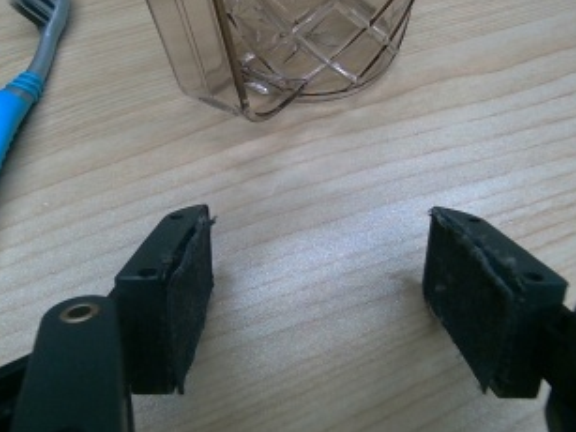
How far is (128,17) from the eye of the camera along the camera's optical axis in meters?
0.163

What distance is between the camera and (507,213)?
4.76 inches

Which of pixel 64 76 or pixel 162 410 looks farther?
pixel 64 76

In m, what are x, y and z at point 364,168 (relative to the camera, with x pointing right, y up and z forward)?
(0.024, 0.015, 0.128)

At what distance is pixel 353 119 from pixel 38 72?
110 mm

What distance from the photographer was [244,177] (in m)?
0.125

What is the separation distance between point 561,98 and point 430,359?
0.109 meters

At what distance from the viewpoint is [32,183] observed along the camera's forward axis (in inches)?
4.78

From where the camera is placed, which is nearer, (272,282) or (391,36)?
(272,282)

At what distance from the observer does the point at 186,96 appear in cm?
14.1

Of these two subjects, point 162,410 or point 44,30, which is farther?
point 44,30

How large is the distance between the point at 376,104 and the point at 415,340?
3.17 inches

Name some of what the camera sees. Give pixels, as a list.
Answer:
- clear cut-glass mug [286,46]

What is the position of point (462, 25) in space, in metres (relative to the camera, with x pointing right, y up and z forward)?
(0.071, 0.077, 0.165)

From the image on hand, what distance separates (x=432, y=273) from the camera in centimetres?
9.2

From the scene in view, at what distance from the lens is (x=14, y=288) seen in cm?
10.5

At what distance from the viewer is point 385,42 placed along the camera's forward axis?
0.438 feet

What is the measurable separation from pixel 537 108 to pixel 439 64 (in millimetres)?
37
